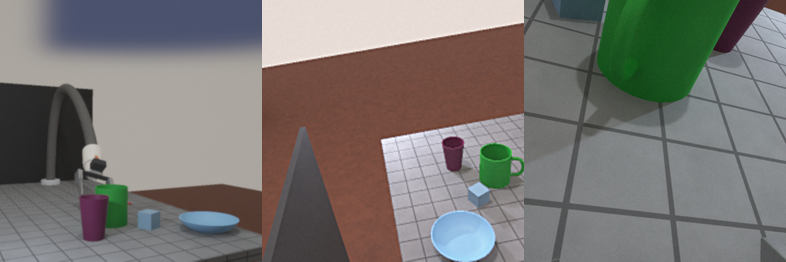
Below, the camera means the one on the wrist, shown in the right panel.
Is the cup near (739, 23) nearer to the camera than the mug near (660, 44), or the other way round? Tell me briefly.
Going with the mug.
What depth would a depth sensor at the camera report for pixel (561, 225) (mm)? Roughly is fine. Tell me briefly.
Approximately 126 mm.
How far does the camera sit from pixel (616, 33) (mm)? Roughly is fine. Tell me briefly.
Roughly 143 mm.
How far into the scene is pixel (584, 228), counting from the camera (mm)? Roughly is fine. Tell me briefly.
I'd estimate 128 mm.
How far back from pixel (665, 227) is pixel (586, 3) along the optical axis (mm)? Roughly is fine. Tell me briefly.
By about 111 mm.
